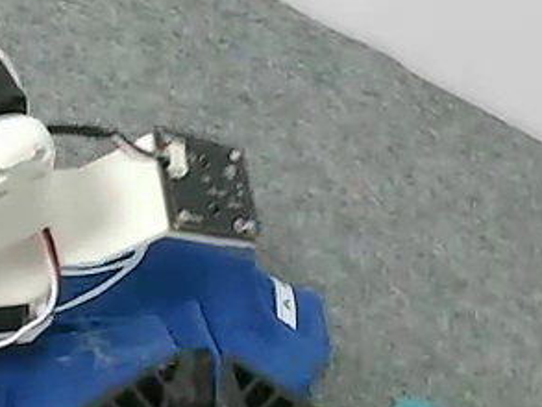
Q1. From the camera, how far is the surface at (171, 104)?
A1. 48 cm

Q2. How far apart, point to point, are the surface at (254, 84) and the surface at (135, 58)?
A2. 7 cm

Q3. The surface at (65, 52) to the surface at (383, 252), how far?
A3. 21 cm

